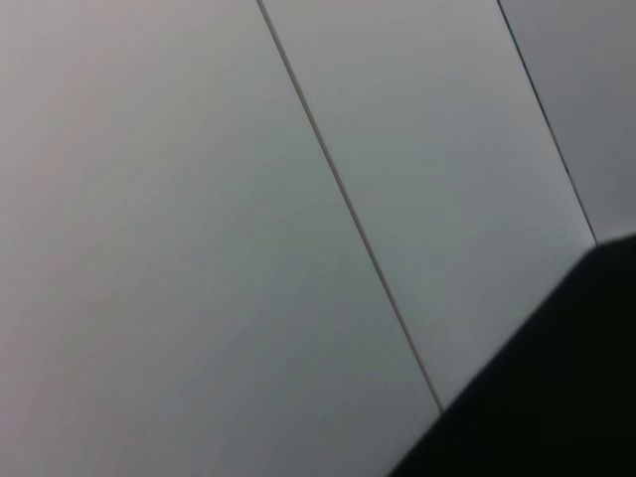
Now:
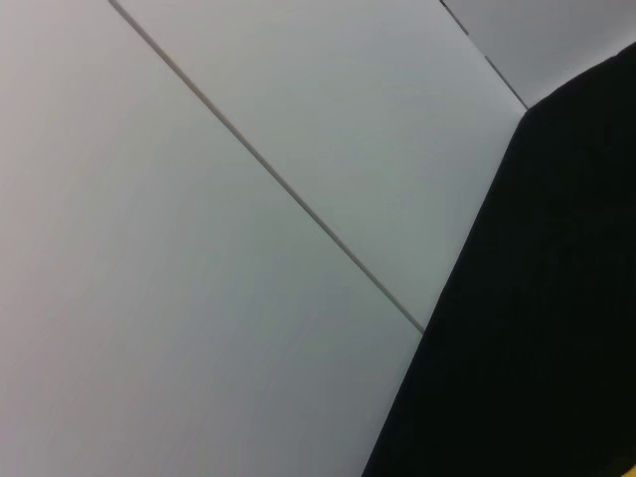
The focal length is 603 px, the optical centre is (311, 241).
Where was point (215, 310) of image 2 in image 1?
[270, 319]
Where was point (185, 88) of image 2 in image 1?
[306, 120]
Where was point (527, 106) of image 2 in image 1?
[596, 239]
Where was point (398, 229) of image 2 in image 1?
[448, 306]
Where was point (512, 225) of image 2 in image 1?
[555, 339]
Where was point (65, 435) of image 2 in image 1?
[114, 380]
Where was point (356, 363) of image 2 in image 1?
[375, 414]
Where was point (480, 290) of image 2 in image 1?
[508, 389]
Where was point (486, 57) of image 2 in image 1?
[571, 181]
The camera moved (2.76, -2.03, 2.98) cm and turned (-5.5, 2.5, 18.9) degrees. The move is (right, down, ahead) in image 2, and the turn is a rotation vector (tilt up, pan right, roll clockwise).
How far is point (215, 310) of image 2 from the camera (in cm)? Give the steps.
Match in image 1: (270, 319)
Lens distortion: small
Without the rotation = (270, 319) rotated by (5.5, -2.5, -18.9) degrees = (262, 275)
Parallax in x = 262 − 215 = 47 px
Pixels from centre = 262 − 311 = -49 px
Depth = (focal length × move right − pixels from centre × move ahead) ÷ parallax = (603 × 2.76 − (-49) × 2.98) ÷ 47 = (1664.28 − (-146.02)) ÷ 47 = 1810.3 ÷ 47 = 38.5 cm
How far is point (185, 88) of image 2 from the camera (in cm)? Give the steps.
Match in image 1: (306, 120)
Lens distortion: small
Without the rotation = (306, 120) rotated by (5.5, -2.5, -18.9) degrees = (230, 72)
Parallax in x = 230 − 185 = 45 px
Pixels from centre = 230 − 311 = -81 px
Depth = (focal length × move right − pixels from centre × move ahead) ÷ parallax = (603 × 2.76 − (-81) × 2.98) ÷ 45 = (1664.28 − (-241.38)) ÷ 45 = 1905.66 ÷ 45 = 42.3 cm
